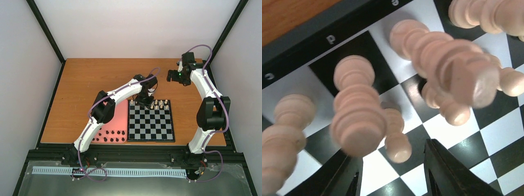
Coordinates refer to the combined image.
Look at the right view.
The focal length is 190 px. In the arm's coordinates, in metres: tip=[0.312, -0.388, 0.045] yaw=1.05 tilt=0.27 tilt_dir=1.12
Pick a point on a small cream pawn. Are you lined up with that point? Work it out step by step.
Small cream pawn: at (397, 140)
Going straight down, the gripper lands at: (394, 149)
Offset right in the image: about -0.001 m
Offset up in the image: about 0.013 m
Image right, in the arm's axes = (cos(yaw), sin(yaw)) = (cos(1.05), sin(1.05)) = (0.498, 0.867)
Image up, in the arm's axes = (-sin(yaw), cos(yaw)) = (-0.867, 0.498)
Move = offset right * image right + offset up * image up = -0.001 * (0.498, 0.867) + 0.013 * (-0.867, 0.498) = (-0.012, 0.006) m
Target = tip + move = (0.312, -0.388) + (-0.012, 0.006) = (0.300, -0.382) m
Distance to move = sqrt((-0.012)^2 + 0.006^2) = 0.013 m
Lined up (within 0.02 m)? 0.013 < 0.02, so yes
